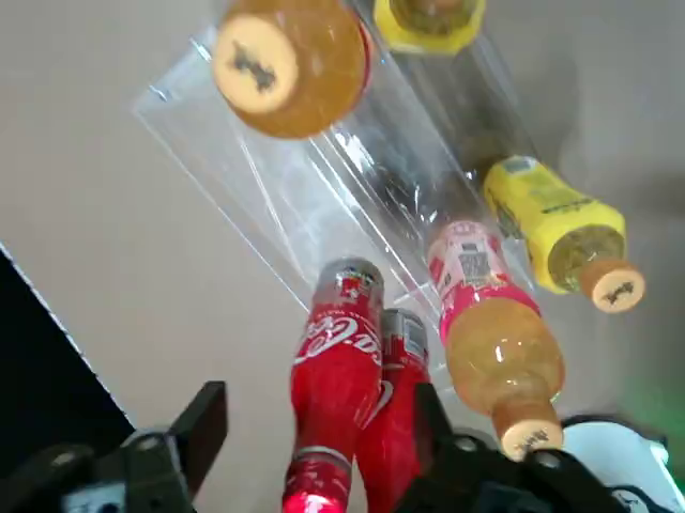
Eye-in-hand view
From the camera, how far is the point at (x=276, y=276)? No need to be exact. Answer in a sentence. The point at (x=276, y=276) has a depth from the camera of 51 centimeters.
Range to the point at (x=659, y=362)? No need to be exact. Answer in a sentence. Seen from the camera, the point at (x=659, y=362) lies at a depth of 51 centimeters.
Where along the depth axis is the point at (x=226, y=157), counting from the camera? No need to be exact. Answer in a sentence. The point at (x=226, y=157) lies at roughly 45 centimeters from the camera.
Please give distance of the point at (x=659, y=362) from the point at (x=226, y=157). No need to be exact. Answer in a sentence. The vector from the point at (x=659, y=362) to the point at (x=226, y=157) has a length of 58 centimeters.
Any idea how far the point at (x=556, y=373) is from the point at (x=276, y=276)? No need to be exact. Answer in a sentence. The distance of the point at (x=556, y=373) from the point at (x=276, y=276) is about 35 centimeters.
Taking depth into account, what's the distance between the point at (x=88, y=212) and the point at (x=252, y=205)? No need to be exact. Answer in a sentence. The real-world distance between the point at (x=88, y=212) and the point at (x=252, y=205) is approximately 20 centimeters.
From where this photo was taken, how far away is the point at (x=252, y=205)? No need to be exact. Answer in a sentence. The point at (x=252, y=205) has a depth from the camera of 47 centimeters.
